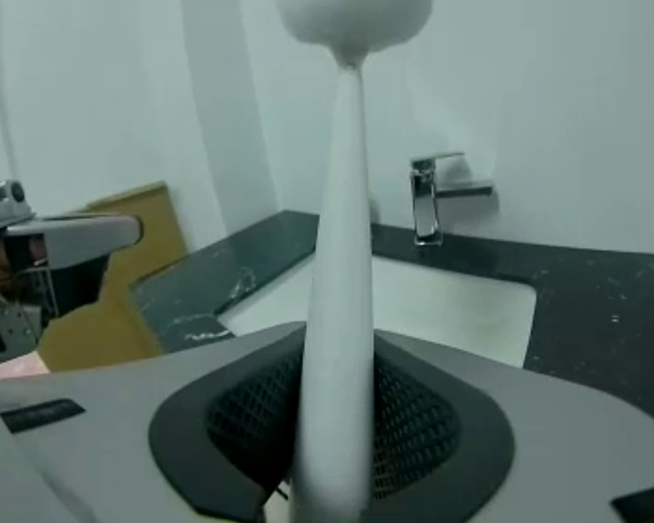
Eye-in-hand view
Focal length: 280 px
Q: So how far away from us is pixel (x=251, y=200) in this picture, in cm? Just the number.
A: 84.6
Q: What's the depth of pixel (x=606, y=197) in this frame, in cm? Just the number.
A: 34.0
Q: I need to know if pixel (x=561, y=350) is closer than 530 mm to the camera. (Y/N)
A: Y
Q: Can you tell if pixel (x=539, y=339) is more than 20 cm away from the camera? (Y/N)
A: Y
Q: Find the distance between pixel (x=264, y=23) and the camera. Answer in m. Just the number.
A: 0.587
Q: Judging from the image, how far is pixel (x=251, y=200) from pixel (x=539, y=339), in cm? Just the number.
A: 78.5
